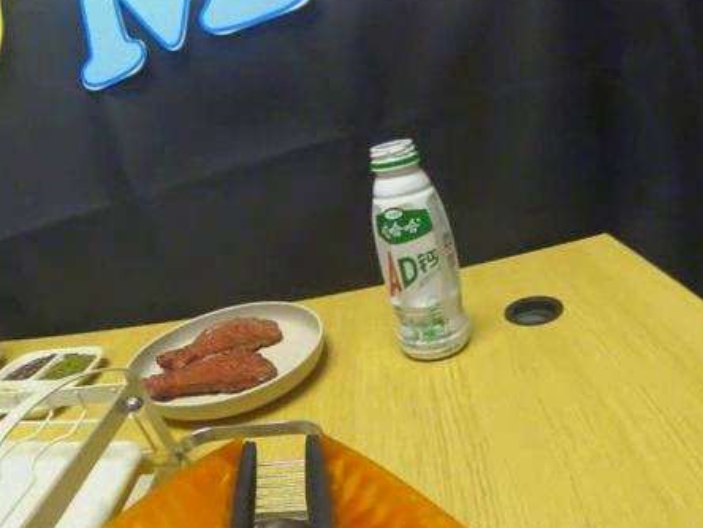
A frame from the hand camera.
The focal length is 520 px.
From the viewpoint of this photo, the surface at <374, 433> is 0.35 meters away.
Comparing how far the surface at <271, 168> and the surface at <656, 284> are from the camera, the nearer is the surface at <656, 284>.
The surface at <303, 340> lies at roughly 0.50 meters from the camera.
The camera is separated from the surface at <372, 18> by 0.54 meters.
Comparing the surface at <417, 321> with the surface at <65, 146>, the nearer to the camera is the surface at <417, 321>.
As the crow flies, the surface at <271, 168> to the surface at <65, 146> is 0.30 meters.
